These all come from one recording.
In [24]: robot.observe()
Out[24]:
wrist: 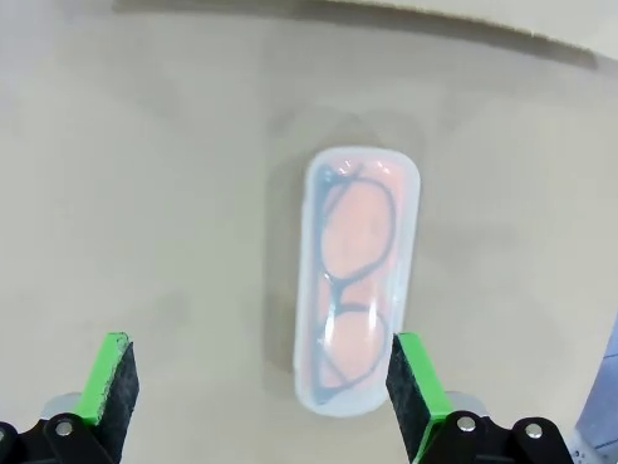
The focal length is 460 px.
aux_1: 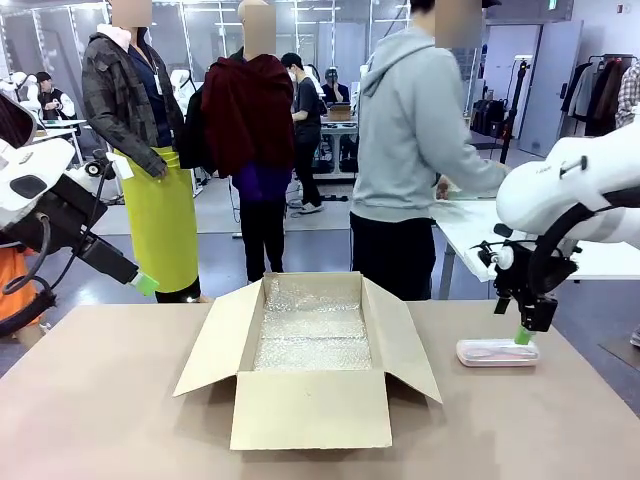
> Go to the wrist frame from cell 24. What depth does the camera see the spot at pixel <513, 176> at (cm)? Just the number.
26.5
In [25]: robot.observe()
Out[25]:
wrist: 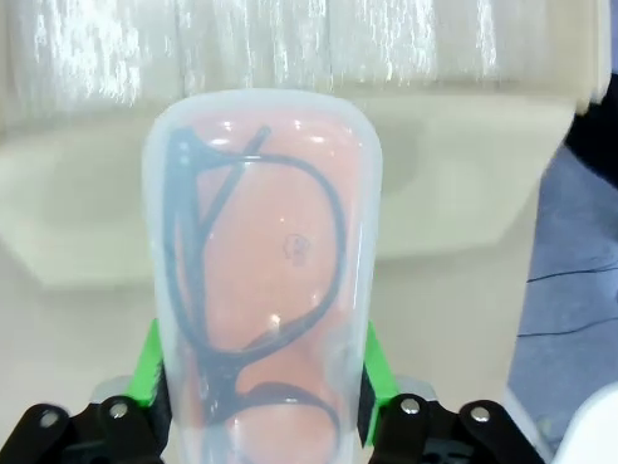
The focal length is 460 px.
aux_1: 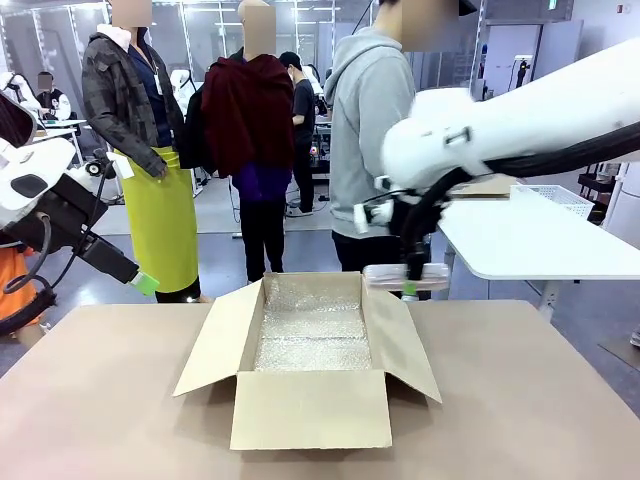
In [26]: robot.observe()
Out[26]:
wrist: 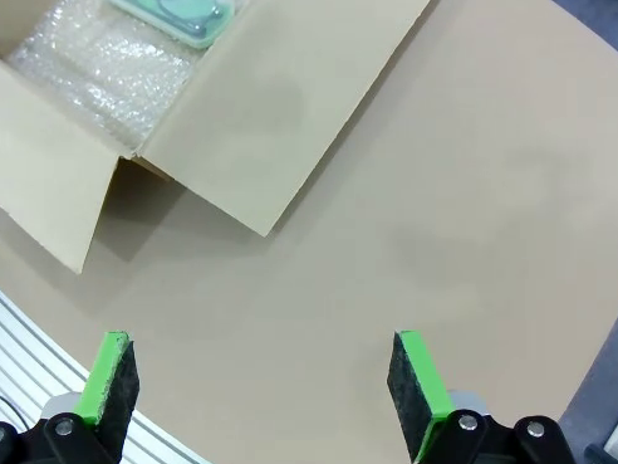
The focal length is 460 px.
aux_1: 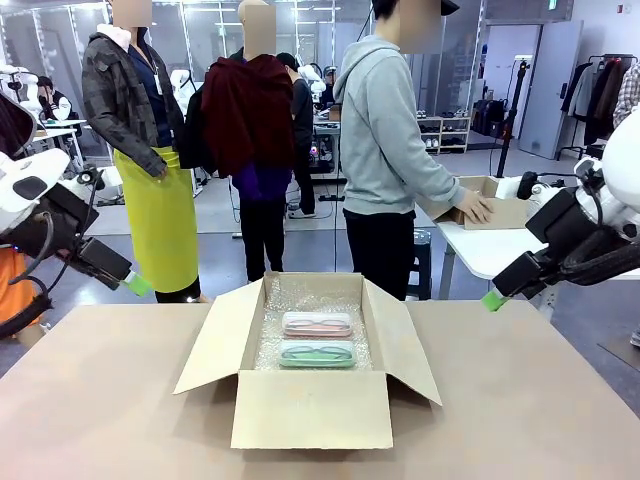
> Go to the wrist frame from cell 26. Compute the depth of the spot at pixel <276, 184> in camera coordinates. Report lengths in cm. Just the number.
37.2
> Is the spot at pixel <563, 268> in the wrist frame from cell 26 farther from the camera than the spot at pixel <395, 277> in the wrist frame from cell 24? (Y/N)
Y
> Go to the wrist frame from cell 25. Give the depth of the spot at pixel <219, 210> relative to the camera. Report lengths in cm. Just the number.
11.0
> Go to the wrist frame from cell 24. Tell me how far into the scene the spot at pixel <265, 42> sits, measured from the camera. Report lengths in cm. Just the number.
22.5
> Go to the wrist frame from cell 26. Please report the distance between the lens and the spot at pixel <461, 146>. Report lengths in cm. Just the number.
40.4
